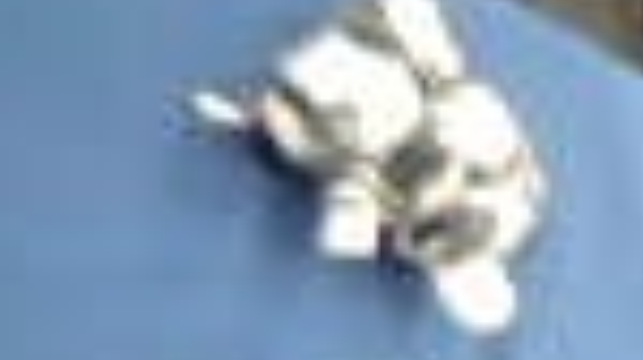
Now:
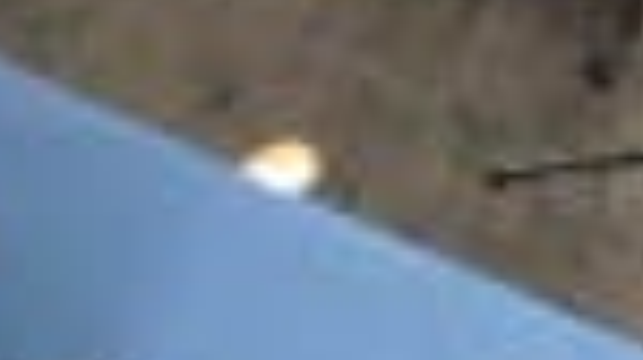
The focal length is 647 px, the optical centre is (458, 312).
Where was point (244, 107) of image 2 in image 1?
out of view
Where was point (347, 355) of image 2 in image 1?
out of view
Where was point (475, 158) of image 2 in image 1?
out of view
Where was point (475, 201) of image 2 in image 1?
out of view
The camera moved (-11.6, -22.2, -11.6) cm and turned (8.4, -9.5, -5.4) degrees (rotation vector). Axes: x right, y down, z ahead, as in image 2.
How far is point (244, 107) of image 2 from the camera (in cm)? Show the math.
Match in image 1: out of view, so can't triangulate
Depth by eye ≈ 110.4 cm
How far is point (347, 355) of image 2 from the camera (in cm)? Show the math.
Match in image 1: out of view, so can't triangulate
Depth by eye ≈ 39.8 cm
